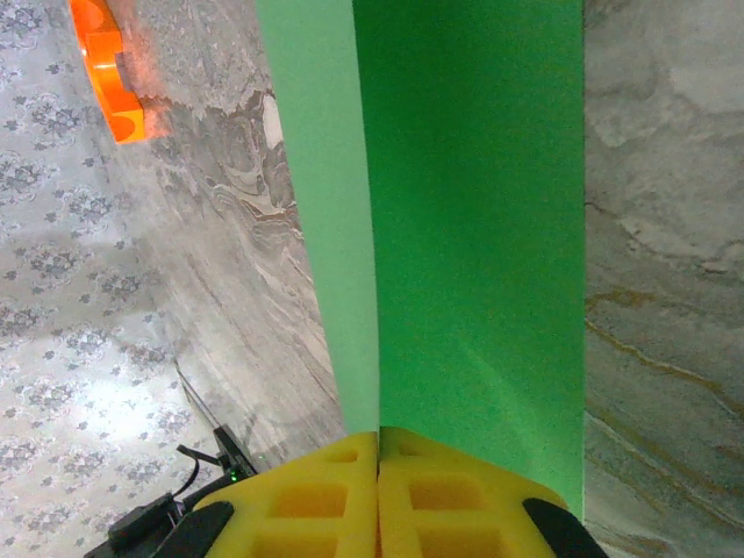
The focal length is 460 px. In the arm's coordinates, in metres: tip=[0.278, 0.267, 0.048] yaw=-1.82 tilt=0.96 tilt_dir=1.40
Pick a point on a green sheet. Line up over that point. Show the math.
Green sheet: at (465, 234)
Where the gripper would land: (461, 401)
Gap right in the image ≈ -0.004 m
Gap up in the image ≈ 0.040 m
Image right, in the arm's axes = (cos(yaw), sin(yaw)) = (cos(-1.82), sin(-1.82)) = (-0.247, -0.969)
Image up, in the arm's axes = (-sin(yaw), cos(yaw)) = (0.969, -0.247)
Move = gap right · image right + gap up · image up = -0.004 · (-0.247, -0.969) + 0.040 · (0.969, -0.247) = (0.040, -0.006) m
Goal = tip + move = (0.278, 0.267) + (0.040, -0.006) = (0.318, 0.261) m
Distance to move = √(0.040² + (-0.006)²) = 0.040 m
Lined up before moving (within 0.02 m)? 0.040 ≥ 0.02, so no
